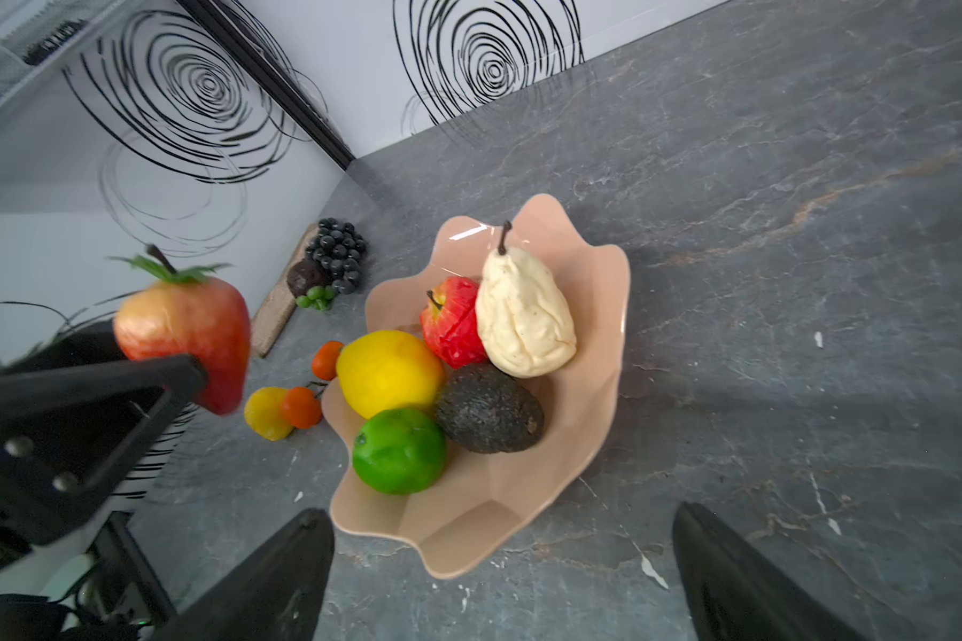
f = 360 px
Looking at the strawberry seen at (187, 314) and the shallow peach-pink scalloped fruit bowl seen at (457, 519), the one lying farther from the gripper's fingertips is the strawberry.
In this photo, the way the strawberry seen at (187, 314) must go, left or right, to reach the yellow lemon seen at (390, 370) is right.
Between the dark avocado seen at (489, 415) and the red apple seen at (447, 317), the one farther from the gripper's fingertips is the red apple.
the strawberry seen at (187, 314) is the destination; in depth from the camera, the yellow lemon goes closer
